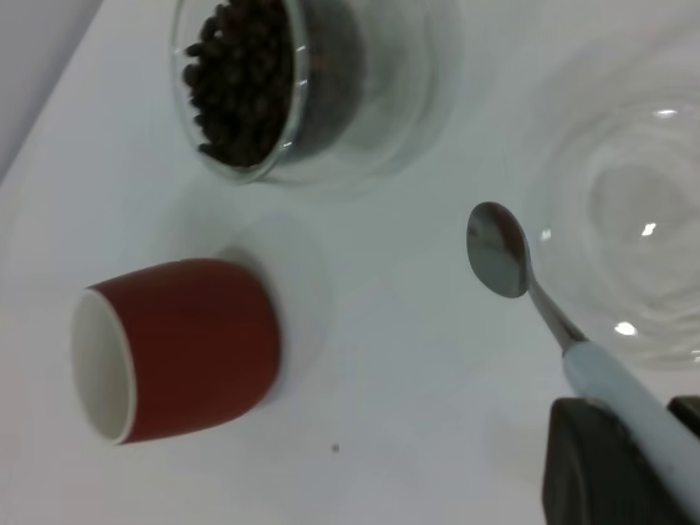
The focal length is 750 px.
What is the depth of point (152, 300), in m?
0.375
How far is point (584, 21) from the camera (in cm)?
26.3
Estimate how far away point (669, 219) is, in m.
0.249
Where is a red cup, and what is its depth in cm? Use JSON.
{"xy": [178, 350], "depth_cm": 36.8}
